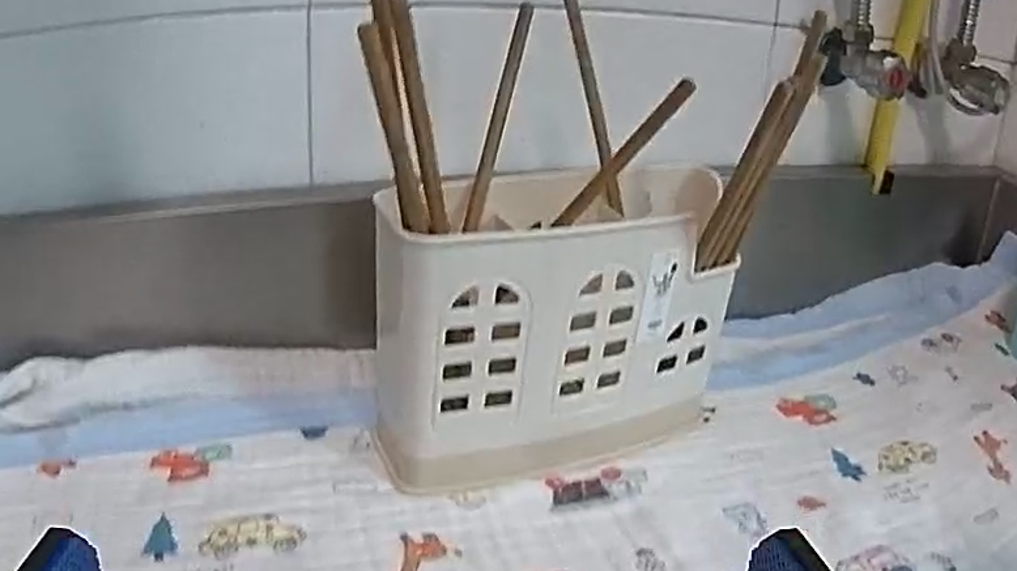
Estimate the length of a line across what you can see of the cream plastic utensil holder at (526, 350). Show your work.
Physical size ≈ 15.6 cm
Edges: (543, 175), (567, 468)
Size in the image = √((567 − 543)² + (468 − 175)²) = 294 px
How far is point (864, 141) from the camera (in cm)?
58.4
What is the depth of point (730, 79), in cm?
52.8
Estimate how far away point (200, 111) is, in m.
0.443
